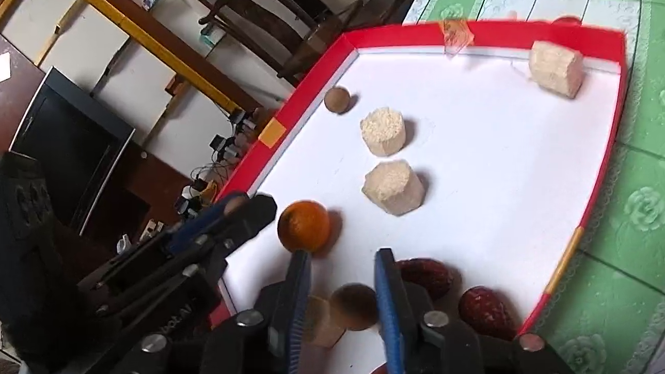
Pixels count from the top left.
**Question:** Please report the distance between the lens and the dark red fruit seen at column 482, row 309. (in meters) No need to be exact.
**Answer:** approx. 0.10 m

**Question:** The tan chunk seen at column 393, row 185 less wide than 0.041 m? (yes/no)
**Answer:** yes

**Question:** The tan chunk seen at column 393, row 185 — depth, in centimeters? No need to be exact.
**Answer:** approx. 16 cm

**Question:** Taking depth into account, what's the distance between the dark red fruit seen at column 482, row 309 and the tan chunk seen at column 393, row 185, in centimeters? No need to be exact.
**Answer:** approx. 8 cm

